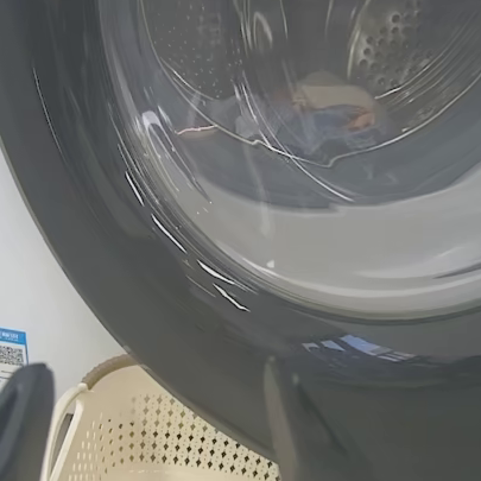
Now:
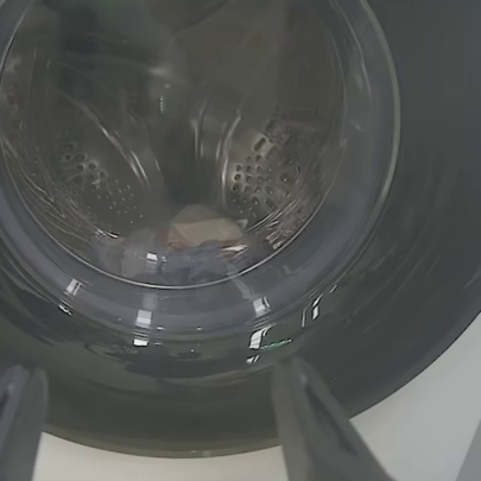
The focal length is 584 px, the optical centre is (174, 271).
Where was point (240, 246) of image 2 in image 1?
[371, 117]
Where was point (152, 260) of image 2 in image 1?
[281, 124]
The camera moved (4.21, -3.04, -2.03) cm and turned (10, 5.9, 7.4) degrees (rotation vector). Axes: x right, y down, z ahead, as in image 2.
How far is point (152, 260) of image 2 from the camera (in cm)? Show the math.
Match in image 1: (281, 124)
Lens distortion: small
Corrected for the turn = (281, 124) rotated by (-10, -5.9, -7.4) degrees = (205, 222)
Disparity in x = 205 - 152 = 53 px
Pixels from centre = 205 - 174 = 31 px
Depth = (focal length * move right - pixels from centre * move ahead) / disparity = (584 * 4.21 - 31 * (-2.03)) / 53 = (2458.64 - (-62.93)) / 53 = 2521.57 / 53 = 47.6 cm
